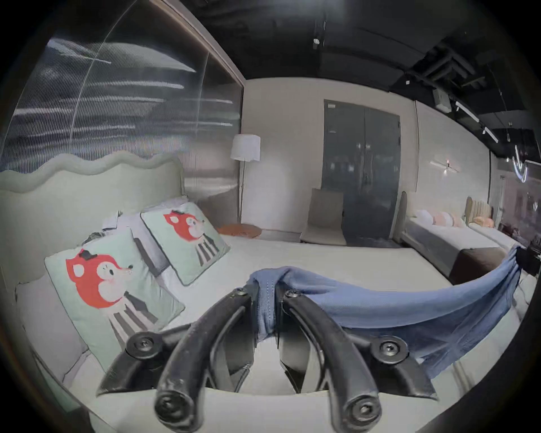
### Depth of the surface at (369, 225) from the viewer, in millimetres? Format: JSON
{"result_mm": 2498}

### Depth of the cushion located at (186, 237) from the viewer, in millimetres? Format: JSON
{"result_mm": 723}

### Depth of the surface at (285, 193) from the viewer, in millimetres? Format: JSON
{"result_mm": 2581}

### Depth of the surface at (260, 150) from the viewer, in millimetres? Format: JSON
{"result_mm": 2483}

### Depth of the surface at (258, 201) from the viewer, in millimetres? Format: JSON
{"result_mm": 2669}

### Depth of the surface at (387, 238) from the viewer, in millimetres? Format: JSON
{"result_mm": 2475}

